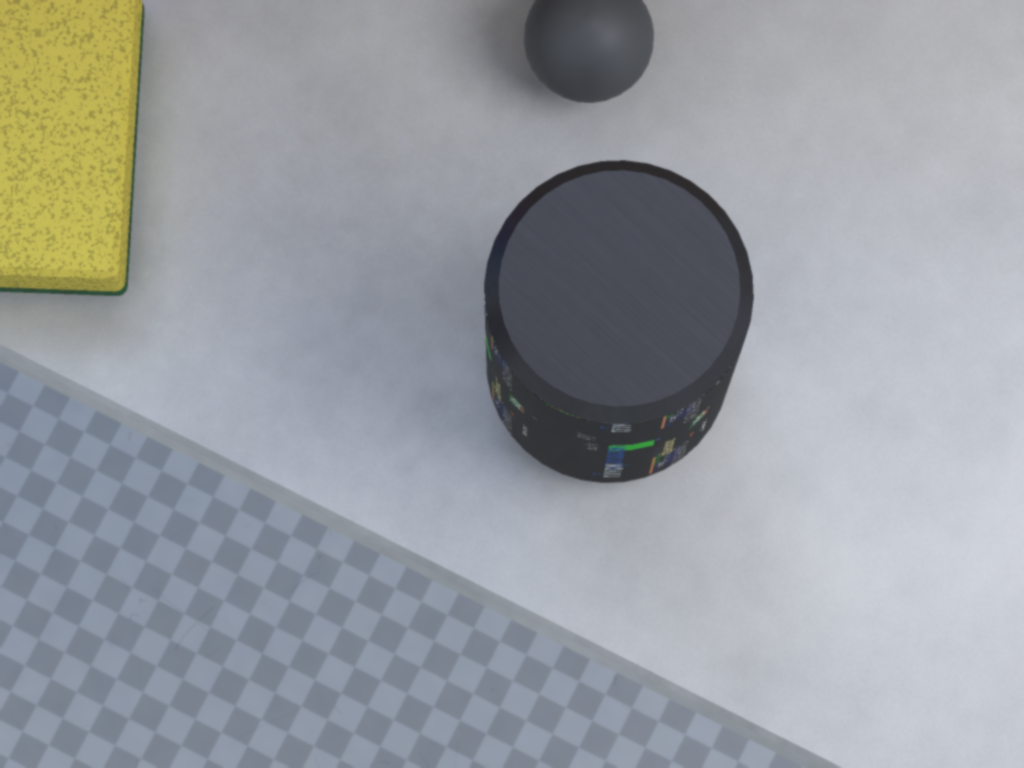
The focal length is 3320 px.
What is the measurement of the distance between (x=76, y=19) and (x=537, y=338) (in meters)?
0.199

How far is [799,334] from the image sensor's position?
3.333 ft

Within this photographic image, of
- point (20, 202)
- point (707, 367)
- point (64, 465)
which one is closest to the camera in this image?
point (707, 367)

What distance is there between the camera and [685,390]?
2.957 feet

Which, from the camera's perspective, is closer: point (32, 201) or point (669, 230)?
point (669, 230)

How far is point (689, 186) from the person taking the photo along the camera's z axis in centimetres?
91.3

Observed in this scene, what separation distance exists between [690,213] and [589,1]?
112 millimetres

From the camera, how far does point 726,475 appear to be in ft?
3.306

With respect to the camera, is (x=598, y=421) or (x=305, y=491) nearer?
(x=598, y=421)

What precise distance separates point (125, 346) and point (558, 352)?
0.173 metres

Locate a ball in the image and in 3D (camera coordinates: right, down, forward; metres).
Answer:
(588, 46), at (0.023, -0.101, 0.993)

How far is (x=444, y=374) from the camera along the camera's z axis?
1.013 meters

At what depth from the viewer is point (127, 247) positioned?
1.015 m

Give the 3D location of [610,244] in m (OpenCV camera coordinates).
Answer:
(0.027, -0.038, 0.908)

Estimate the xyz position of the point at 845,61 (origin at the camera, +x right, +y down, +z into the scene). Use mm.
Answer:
(104, -100, 1032)

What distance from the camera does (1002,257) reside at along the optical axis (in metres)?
1.021

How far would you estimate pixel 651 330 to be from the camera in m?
0.904

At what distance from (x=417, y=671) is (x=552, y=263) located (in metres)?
0.790
